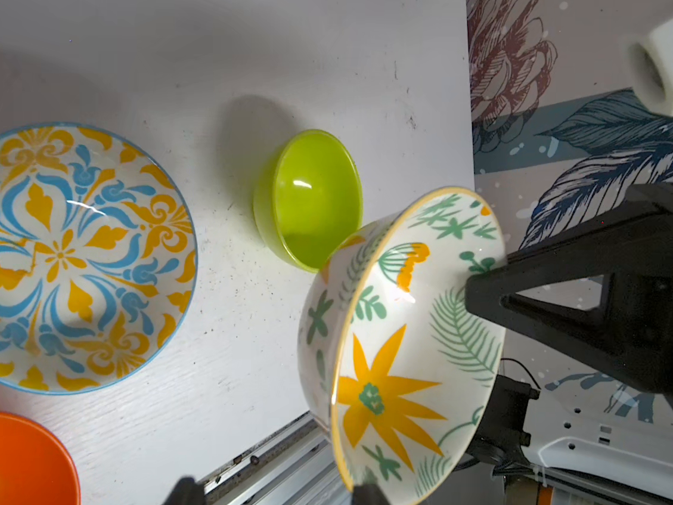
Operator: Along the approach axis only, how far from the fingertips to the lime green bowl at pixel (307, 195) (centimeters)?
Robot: About 30.0 cm.
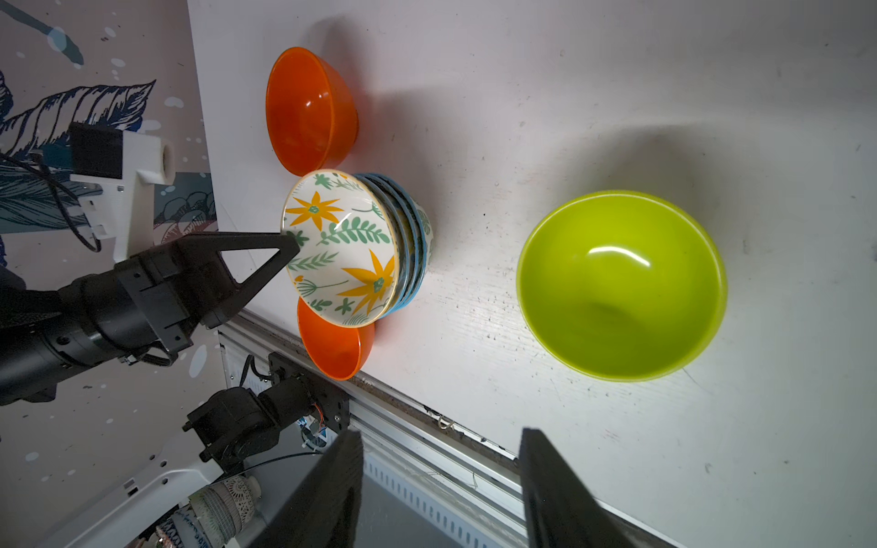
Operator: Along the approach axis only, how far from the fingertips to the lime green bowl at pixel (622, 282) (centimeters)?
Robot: About 13.4 cm.
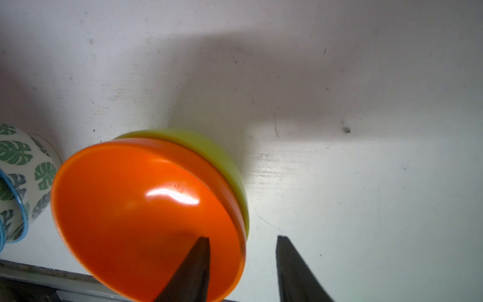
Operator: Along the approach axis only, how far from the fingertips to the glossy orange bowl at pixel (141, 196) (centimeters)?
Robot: About 3.9 cm.
